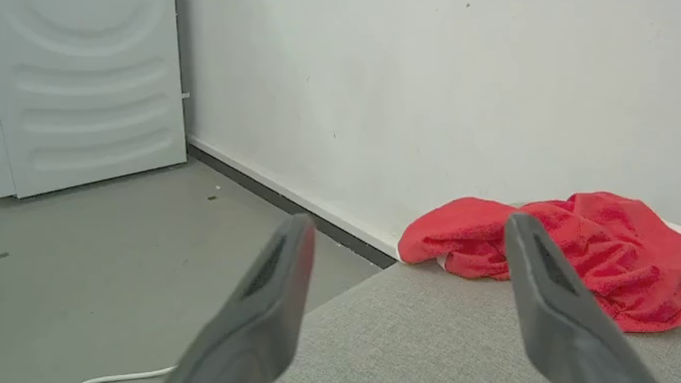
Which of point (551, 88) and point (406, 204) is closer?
point (551, 88)

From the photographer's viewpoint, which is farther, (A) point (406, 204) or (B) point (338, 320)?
(A) point (406, 204)

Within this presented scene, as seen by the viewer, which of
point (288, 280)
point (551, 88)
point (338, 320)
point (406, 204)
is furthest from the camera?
point (406, 204)

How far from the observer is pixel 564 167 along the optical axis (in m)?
0.720

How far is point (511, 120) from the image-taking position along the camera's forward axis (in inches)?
30.05

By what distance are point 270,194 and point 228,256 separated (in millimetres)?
255

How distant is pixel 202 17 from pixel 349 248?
2.402 feet

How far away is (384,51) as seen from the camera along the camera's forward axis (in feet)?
3.024

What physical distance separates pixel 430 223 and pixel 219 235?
2.866 ft

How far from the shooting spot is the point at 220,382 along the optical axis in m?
0.071

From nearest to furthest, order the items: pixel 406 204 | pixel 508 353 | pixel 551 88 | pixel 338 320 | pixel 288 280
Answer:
1. pixel 288 280
2. pixel 508 353
3. pixel 338 320
4. pixel 551 88
5. pixel 406 204

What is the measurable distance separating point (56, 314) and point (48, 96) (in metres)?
0.521

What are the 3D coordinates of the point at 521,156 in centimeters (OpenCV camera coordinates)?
(29.1, -5.5, 77.3)

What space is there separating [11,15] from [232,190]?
635mm

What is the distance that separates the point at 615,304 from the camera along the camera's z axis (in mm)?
364

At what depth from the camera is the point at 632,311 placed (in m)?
0.354

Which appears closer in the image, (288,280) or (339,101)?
(288,280)

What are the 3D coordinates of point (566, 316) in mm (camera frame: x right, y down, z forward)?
(34, 19, 73)

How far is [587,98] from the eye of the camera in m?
0.659

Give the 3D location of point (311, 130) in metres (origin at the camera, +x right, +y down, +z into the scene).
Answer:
(-0.066, -0.140, 1.164)

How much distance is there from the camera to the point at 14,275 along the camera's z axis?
112.0 centimetres

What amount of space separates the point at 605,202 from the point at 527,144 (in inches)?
11.28

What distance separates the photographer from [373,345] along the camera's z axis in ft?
1.225
